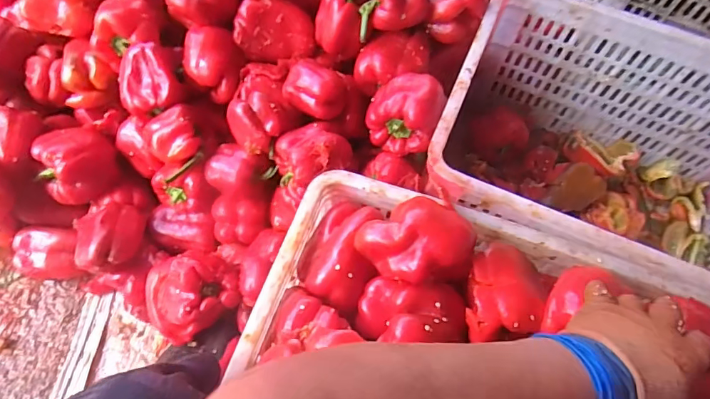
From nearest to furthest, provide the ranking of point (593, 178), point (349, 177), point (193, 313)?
point (349, 177), point (193, 313), point (593, 178)

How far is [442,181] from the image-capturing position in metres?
0.529

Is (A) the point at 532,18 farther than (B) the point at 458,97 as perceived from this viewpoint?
Yes

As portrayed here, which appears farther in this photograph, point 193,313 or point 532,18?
point 532,18

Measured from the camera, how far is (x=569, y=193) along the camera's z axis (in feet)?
2.503

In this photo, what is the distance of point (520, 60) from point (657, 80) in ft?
0.659

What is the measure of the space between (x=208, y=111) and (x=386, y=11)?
11.67 inches

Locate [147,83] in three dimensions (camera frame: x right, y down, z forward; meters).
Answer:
(-0.284, -0.160, 0.627)

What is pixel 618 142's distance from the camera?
816 mm

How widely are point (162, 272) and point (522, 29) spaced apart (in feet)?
2.113

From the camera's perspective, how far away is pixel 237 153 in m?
0.646

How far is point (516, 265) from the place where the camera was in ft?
1.586

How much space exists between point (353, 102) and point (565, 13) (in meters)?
0.333

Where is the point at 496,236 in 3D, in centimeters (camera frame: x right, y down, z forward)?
(15.9, 4.1, 51.3)

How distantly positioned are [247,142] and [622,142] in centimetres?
65.3

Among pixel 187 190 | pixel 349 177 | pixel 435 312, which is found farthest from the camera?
pixel 187 190

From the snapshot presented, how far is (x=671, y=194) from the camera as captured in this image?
0.796 metres

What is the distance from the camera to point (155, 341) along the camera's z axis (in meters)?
0.717

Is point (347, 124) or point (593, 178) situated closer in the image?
point (347, 124)

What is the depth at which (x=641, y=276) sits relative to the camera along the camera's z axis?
19.16 inches

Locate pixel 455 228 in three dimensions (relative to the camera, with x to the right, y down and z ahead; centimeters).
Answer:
(10.3, 2.9, 46.5)

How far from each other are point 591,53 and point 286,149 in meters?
0.488

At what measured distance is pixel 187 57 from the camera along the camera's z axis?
2.112ft
